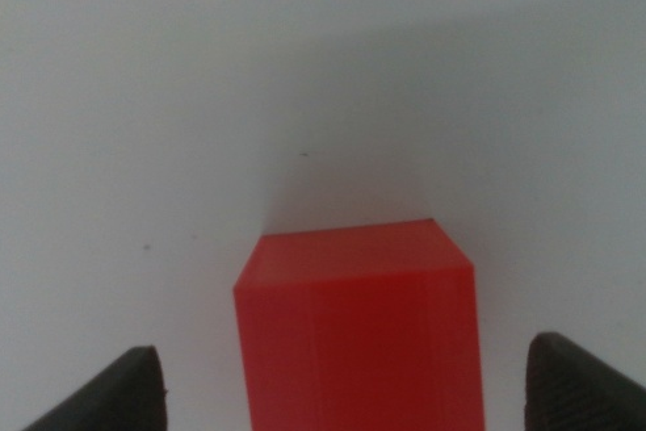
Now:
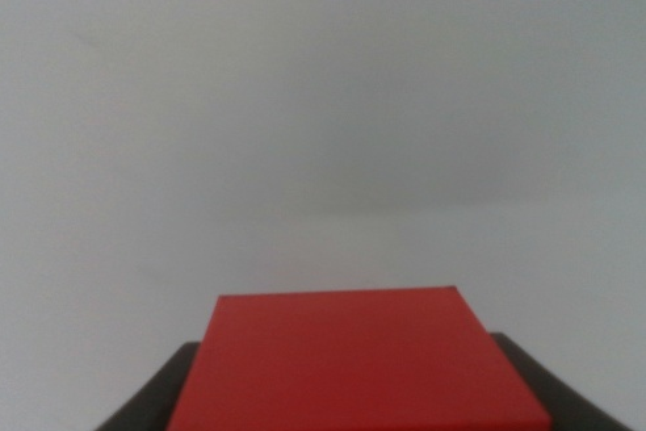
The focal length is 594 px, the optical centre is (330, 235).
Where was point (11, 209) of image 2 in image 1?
hidden
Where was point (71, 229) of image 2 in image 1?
hidden
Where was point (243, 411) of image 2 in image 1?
on the gripper
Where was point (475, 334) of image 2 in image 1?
on the gripper
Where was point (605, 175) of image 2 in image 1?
out of view
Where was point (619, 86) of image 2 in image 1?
out of view
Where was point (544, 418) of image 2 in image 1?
on the gripper
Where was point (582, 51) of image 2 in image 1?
out of view
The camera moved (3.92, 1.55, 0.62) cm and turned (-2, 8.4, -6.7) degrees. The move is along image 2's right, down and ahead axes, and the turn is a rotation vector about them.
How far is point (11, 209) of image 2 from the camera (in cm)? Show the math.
Match in image 1: hidden, so can't triangulate
Depth by eye ≈ 16.8 cm
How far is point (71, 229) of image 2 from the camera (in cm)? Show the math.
Match in image 1: hidden, so can't triangulate
Depth by eye ≈ 17.1 cm
